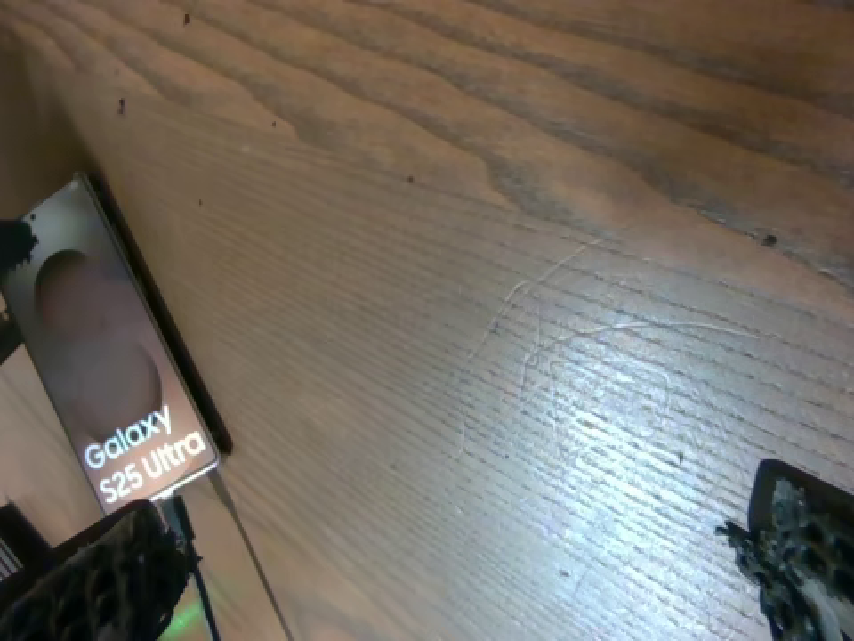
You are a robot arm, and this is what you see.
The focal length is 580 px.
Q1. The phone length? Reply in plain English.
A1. Based on the photo, the length of the phone is estimated at 15.7 cm.

